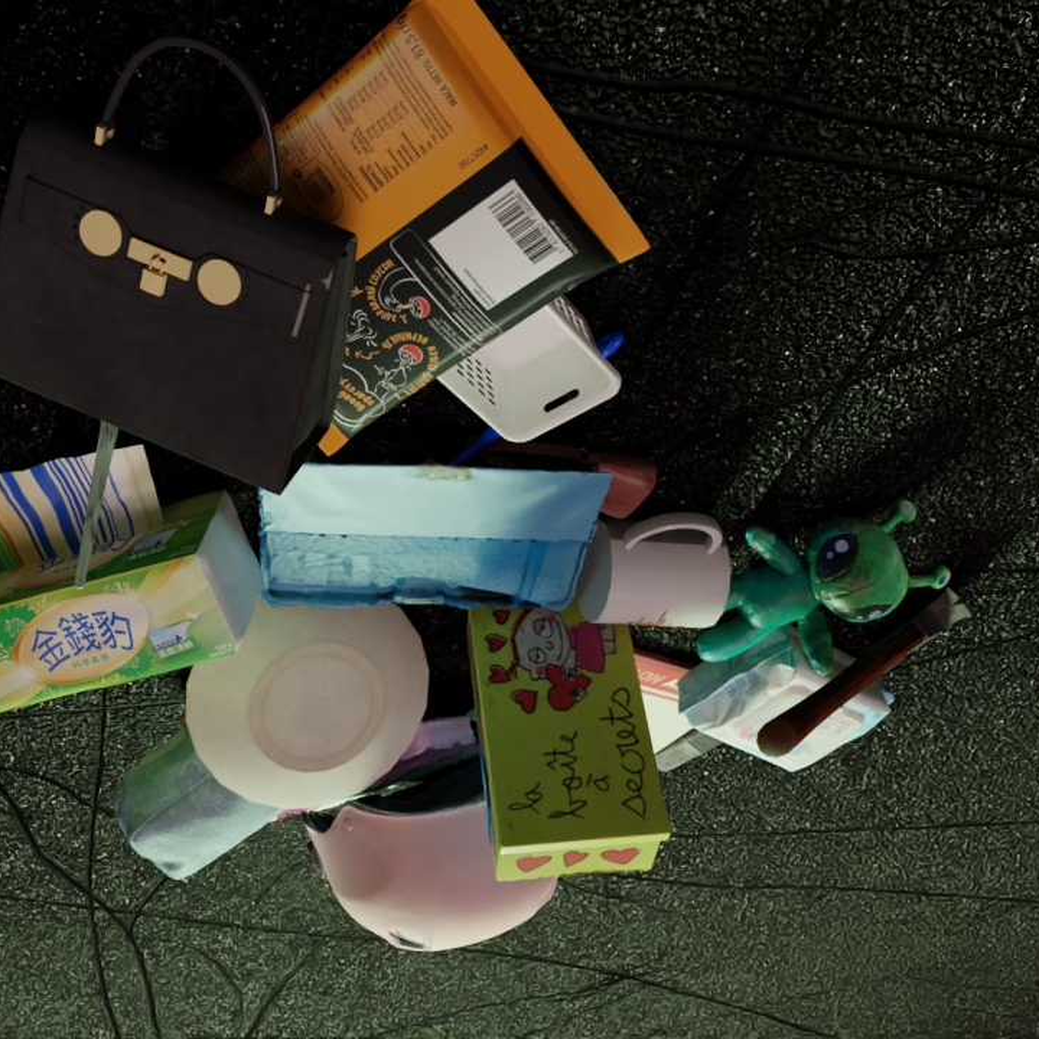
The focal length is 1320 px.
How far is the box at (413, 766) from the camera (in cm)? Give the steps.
Endpoints: (277, 819), (474, 722)
Physical size ≈ 19.7 cm
Size in pixels = sqrt((474 - 277)^2 + (819 - 722)^2) = 220 px
Depth = focal length * physical size / size in pixels = 1320 * 19.7 / 220 = 118.2 cm
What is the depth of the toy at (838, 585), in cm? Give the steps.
Endpoints: (707, 628), (946, 587)
Physical size ≈ 18.2 cm
Size in pixels = sqrt((946 - 707)^2 + (628 - 587)^2) = 242 px
Depth = focal length * physical size / size in pixels = 1320 * 18.2 / 242 = 99.3 cm
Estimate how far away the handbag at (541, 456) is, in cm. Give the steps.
Endpoints: (480, 456), (657, 480)
Physical size ≈ 12.1 cm
Size in pixels = sqrt((657 - 480)^2 + (480 - 456)^2) = 179 px
Depth = focal length * physical size / size in pixels = 1320 * 12.1 / 179 = 89.2 cm
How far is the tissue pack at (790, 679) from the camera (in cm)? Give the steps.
Endpoints: (678, 685), (892, 700)
Physical size ≈ 18.3 cm
Size in pixels = sqrt((892 - 678)^2 + (700 - 685)^2) = 215 px
Depth = focal length * physical size / size in pixels = 1320 * 18.3 / 215 = 112.4 cm
